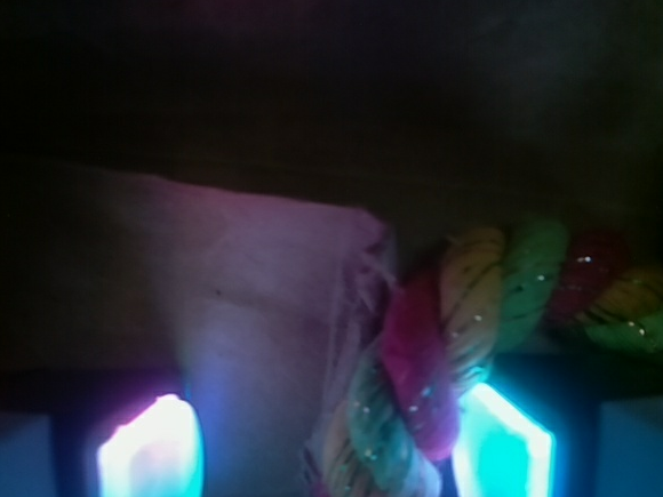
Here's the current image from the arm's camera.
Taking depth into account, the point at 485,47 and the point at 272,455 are 0.07 m apart.
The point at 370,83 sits 0.06 m from the camera.
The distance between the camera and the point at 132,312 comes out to 0.05 m.
